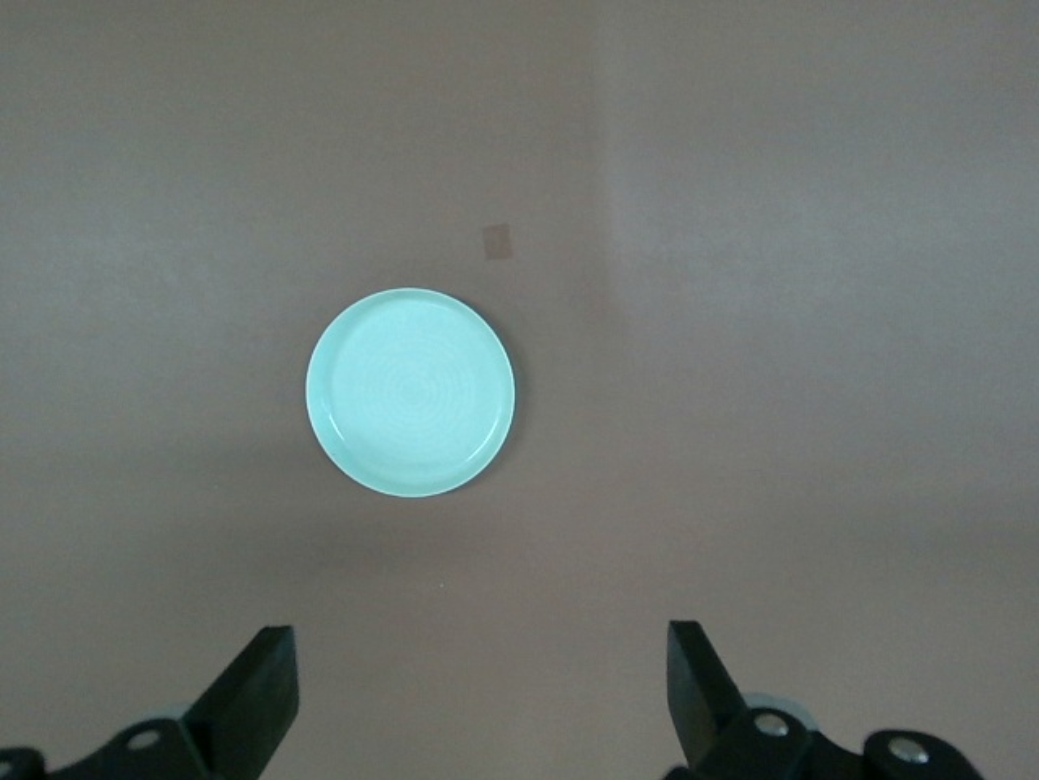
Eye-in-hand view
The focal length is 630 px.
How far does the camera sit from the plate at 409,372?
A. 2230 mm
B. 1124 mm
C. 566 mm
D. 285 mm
C
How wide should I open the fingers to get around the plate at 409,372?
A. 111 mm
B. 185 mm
B
